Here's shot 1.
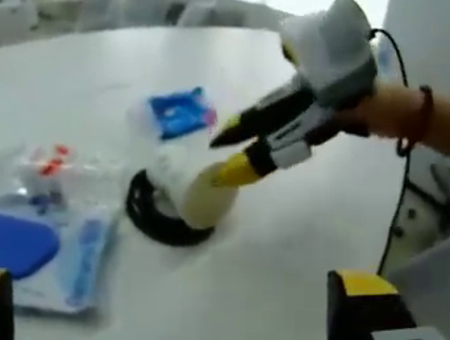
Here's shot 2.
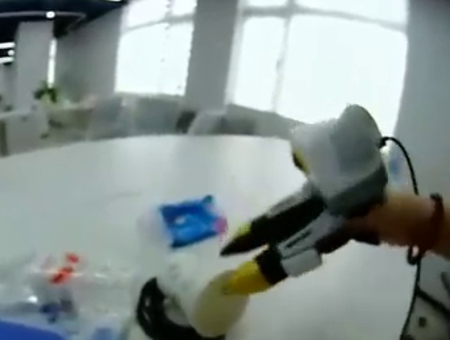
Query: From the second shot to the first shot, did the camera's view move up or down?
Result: down
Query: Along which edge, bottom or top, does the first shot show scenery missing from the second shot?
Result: bottom
